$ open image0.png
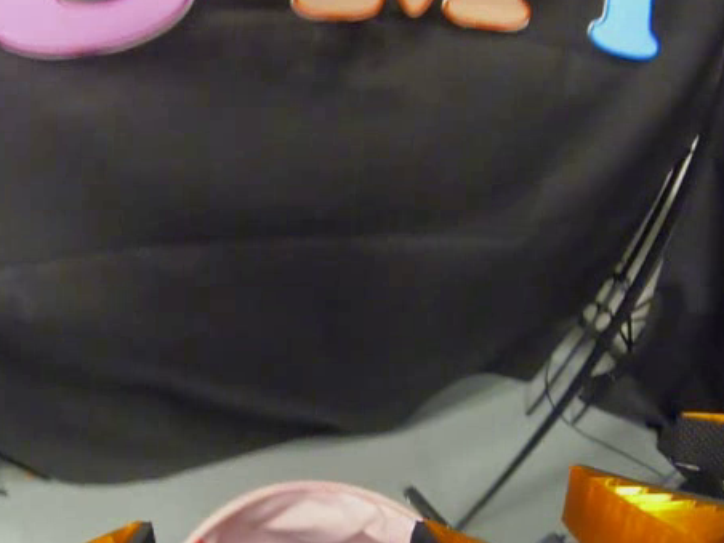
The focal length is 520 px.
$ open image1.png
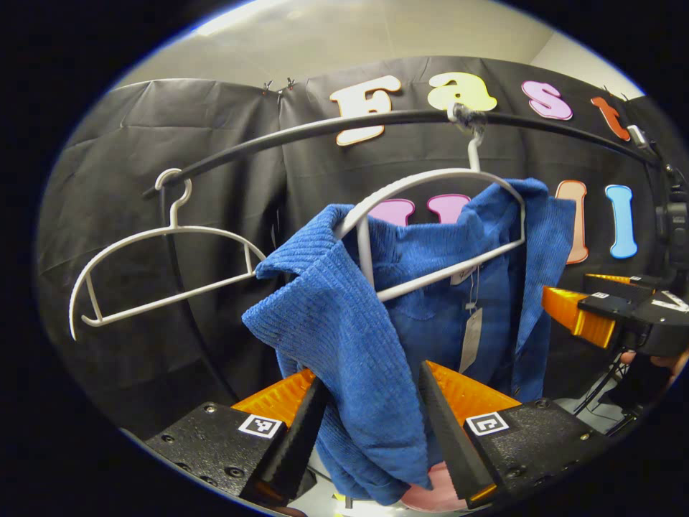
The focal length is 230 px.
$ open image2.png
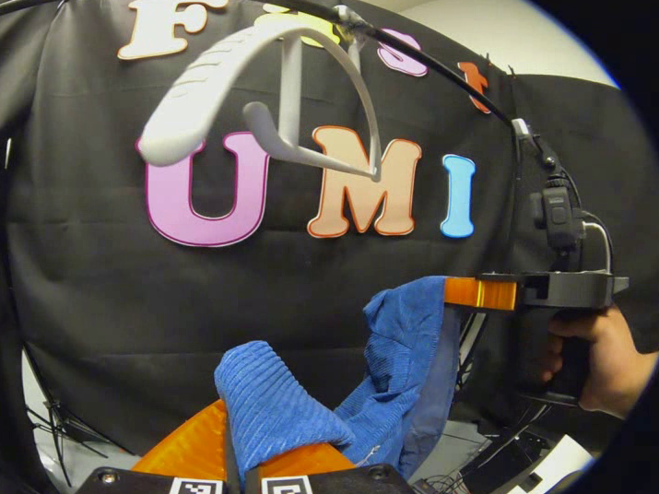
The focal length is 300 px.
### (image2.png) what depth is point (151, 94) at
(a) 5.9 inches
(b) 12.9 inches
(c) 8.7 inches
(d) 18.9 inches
d

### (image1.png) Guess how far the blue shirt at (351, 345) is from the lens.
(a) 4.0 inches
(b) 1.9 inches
a

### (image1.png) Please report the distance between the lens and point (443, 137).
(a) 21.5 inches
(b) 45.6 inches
a

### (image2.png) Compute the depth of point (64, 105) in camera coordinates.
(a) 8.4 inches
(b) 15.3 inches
b

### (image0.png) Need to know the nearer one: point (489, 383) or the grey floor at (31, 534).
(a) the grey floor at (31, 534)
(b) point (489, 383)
a

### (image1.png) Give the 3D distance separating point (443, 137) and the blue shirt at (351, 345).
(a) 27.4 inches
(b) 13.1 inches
a

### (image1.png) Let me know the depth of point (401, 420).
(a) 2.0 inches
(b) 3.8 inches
b

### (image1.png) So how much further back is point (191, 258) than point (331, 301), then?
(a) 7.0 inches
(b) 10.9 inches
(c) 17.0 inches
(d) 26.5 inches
c

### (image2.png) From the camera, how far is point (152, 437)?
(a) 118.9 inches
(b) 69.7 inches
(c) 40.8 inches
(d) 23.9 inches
d

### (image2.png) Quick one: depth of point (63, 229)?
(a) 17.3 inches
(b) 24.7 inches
a

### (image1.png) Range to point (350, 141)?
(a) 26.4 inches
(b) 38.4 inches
a

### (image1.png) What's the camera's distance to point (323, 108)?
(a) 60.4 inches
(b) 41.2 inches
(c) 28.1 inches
c

